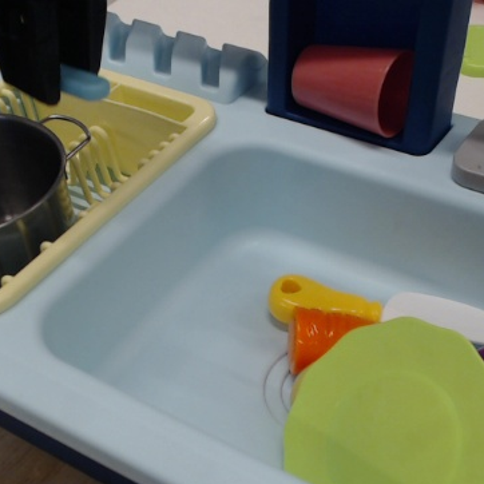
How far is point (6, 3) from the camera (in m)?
0.31
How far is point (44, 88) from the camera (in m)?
0.34
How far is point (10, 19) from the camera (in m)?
0.31
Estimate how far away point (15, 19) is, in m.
0.31
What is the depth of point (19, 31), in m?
0.32
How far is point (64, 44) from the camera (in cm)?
35.7
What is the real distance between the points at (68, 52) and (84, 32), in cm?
1.5
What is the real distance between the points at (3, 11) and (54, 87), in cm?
4.2
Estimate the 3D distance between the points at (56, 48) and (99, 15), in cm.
2.8
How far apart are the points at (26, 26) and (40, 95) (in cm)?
3.3
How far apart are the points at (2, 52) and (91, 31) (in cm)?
3.8
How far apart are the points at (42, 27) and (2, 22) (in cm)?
1.5
